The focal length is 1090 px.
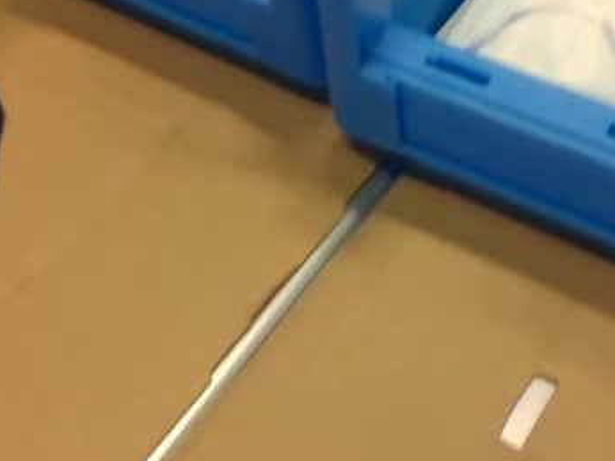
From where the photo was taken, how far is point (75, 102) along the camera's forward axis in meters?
0.406

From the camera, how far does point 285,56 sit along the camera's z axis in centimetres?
38.5

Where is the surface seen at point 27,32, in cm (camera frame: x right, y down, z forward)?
(-10.7, -7.6, 42.9)

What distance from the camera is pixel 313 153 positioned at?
38.9 centimetres

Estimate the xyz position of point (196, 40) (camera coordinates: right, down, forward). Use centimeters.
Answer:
(-4.3, -7.3, 42.5)

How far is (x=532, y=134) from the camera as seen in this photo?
32.3cm

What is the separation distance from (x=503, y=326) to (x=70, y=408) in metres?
0.135

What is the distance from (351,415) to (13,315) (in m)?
0.112

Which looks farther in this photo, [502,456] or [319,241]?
[319,241]

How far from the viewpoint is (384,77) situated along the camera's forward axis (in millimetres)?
339

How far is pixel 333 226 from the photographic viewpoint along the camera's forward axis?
367 mm

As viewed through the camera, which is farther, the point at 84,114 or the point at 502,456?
the point at 84,114

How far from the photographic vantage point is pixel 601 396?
32.6 cm

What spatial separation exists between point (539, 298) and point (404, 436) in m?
0.067

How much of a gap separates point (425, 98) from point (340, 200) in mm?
54

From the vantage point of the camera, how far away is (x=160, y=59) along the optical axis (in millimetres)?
419

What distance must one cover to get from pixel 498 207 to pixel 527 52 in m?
0.056

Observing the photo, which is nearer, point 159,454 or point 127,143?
point 159,454

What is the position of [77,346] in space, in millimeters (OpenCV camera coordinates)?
(-71, 36, 342)

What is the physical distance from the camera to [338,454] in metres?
0.317

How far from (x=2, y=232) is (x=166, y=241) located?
55 millimetres
